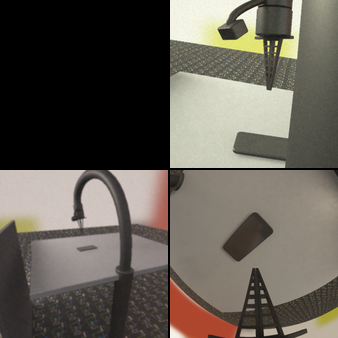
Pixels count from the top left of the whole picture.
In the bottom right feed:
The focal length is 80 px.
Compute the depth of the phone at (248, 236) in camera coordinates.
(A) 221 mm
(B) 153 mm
A
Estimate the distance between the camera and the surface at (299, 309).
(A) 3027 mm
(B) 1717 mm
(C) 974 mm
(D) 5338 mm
B
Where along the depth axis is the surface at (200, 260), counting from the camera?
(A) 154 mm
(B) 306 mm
B
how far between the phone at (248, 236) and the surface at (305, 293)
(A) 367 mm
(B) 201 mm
A
